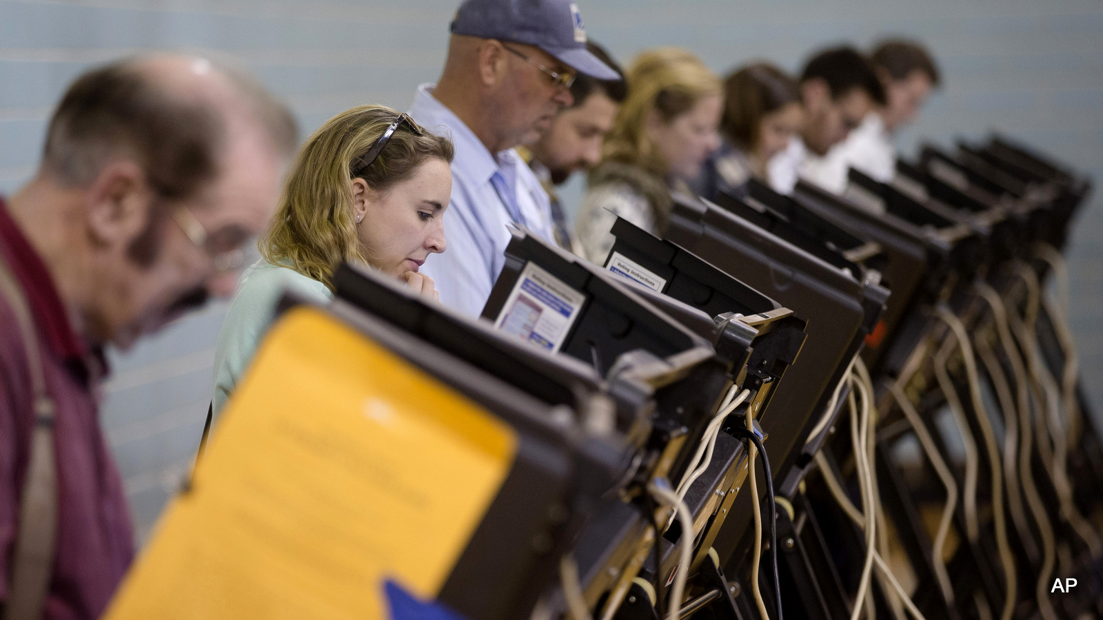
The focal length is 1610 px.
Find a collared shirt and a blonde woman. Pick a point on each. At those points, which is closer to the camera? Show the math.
Collared shirt: at (478, 210), depth ≈ 277.8 cm
Blonde woman: at (343, 221), depth ≈ 229.4 cm
Compare the depths: 229.4 < 277.8
Closer to the camera: blonde woman
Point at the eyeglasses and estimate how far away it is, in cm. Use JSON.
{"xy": [209, 240], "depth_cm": 169.9}
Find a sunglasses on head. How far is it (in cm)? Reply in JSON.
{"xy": [382, 143], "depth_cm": 231.8}
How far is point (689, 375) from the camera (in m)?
1.833
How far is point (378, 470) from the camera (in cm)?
156.3
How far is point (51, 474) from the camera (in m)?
1.641
